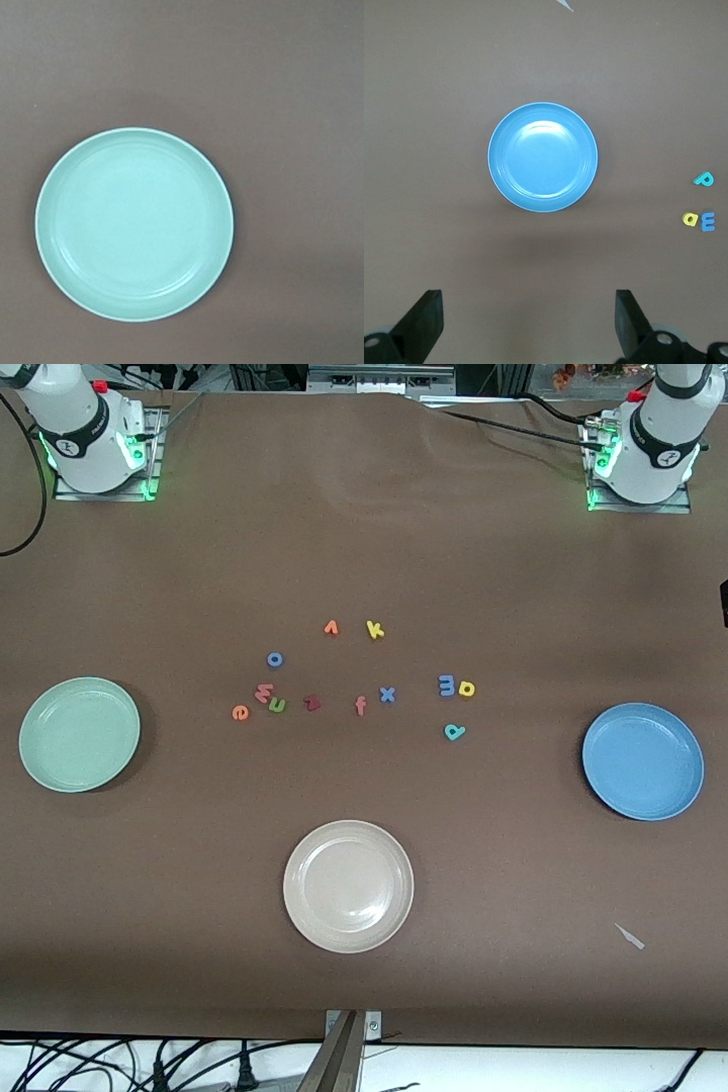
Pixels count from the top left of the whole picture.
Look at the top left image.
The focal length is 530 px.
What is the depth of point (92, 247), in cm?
55.6
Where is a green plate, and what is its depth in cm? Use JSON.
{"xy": [136, 224], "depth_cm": 54.9}
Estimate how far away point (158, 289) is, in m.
0.562
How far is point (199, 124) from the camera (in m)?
0.534
